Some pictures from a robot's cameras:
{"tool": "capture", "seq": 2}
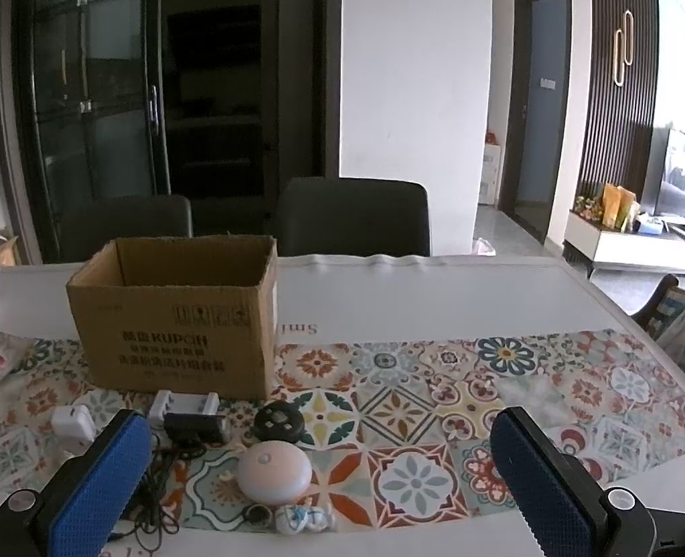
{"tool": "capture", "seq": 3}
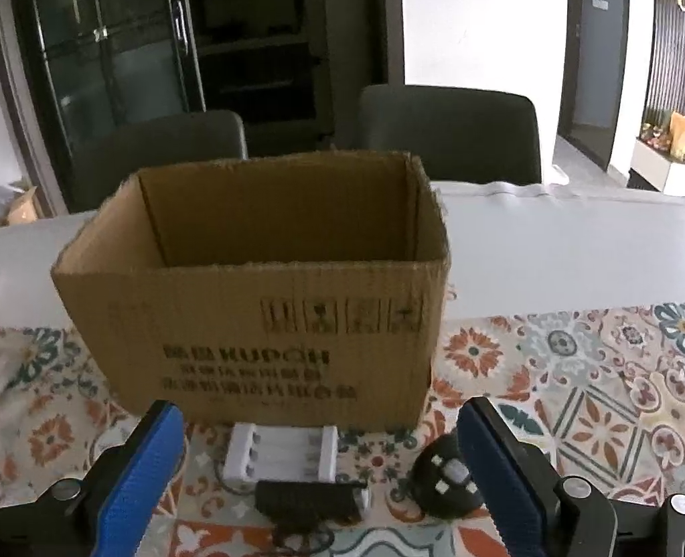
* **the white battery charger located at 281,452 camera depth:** 26.6 cm
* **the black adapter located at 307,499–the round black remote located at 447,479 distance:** 8.6 cm
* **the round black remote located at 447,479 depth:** 22.7 cm
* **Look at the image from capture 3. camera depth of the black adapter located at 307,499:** 21.8 cm
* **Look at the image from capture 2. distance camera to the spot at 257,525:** 31.7 cm
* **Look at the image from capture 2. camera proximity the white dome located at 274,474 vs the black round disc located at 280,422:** the white dome
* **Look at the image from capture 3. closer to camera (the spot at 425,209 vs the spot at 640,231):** the spot at 425,209
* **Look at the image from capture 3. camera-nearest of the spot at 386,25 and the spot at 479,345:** the spot at 479,345
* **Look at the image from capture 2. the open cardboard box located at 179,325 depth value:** 40.6 cm
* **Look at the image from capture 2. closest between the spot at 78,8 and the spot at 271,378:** the spot at 271,378
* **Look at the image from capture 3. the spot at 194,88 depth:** 133.6 cm
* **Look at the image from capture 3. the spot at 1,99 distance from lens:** 114.8 cm
